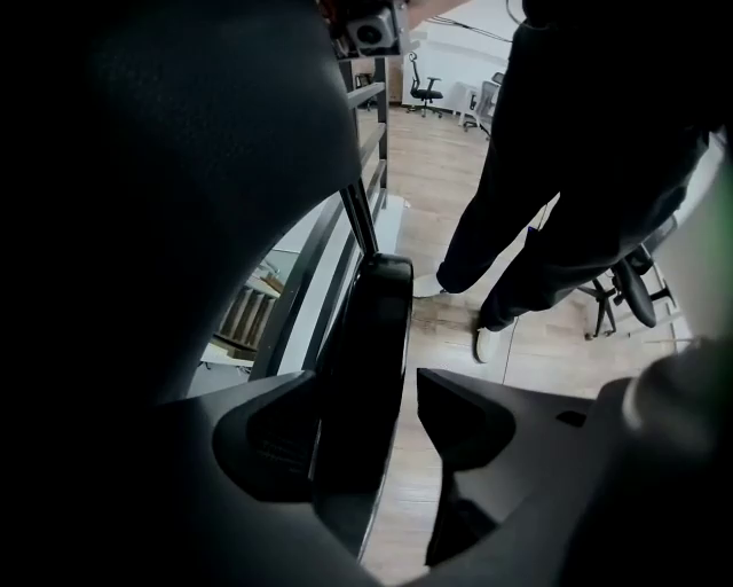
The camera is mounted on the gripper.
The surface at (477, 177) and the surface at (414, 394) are 187 cm apart.
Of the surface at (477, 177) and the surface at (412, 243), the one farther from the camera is the surface at (477, 177).
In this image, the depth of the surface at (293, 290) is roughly 27 cm.
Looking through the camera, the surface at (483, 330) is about 73 cm away.
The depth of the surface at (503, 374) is 69 cm.
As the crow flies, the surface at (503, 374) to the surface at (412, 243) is 90 cm.
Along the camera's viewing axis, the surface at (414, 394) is 73 cm out.
